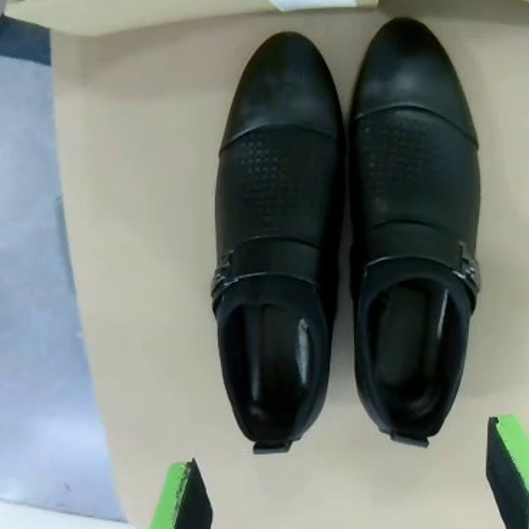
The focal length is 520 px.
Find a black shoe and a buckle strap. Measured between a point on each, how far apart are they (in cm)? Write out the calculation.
Black shoe: pixel (280, 185), depth: about 30.6 cm
Buckle strap: pixel (258, 257), depth: about 29.8 cm
Gap in the image plane: about 4.7 cm
Depth gap = 30.6 - 29.8 = 0.8 cm
Total distance = sqrt(gap in the image plane^2 + depth gap^2) = sqrt(4.7^2 + 0.8^2) = 4.8 cm
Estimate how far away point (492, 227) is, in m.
0.351
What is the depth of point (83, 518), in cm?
177.1
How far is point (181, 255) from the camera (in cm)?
39.7
